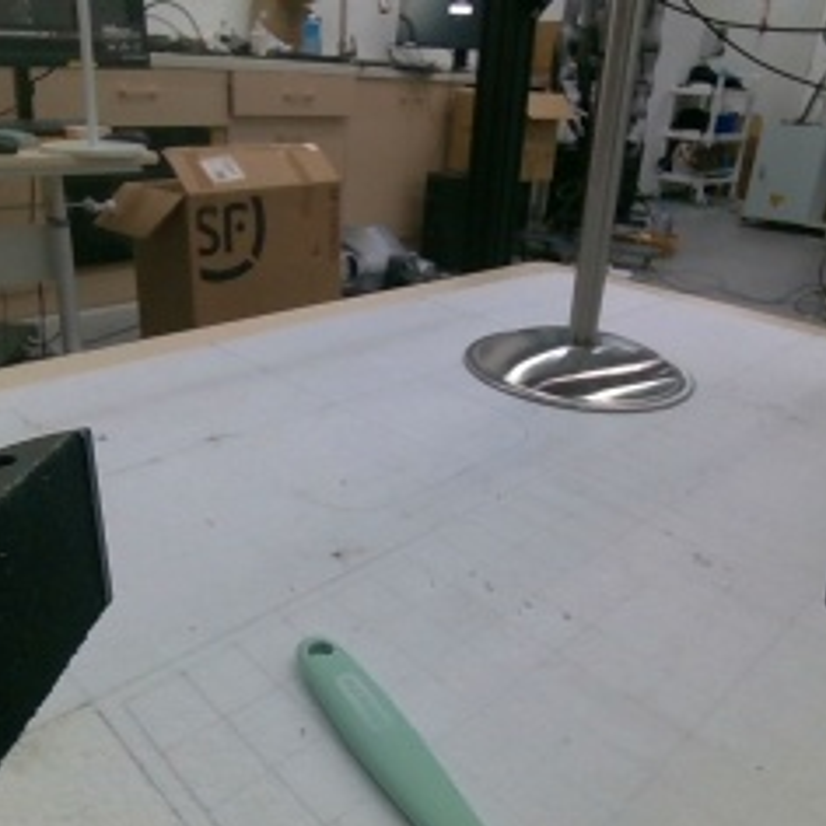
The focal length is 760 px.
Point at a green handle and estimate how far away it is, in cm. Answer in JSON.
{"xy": [383, 743], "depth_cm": 21.0}
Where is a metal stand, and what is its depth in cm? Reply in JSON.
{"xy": [579, 369], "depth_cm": 48.8}
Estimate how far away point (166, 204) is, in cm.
183.1
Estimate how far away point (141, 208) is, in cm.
186.7
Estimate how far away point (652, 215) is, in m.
4.875
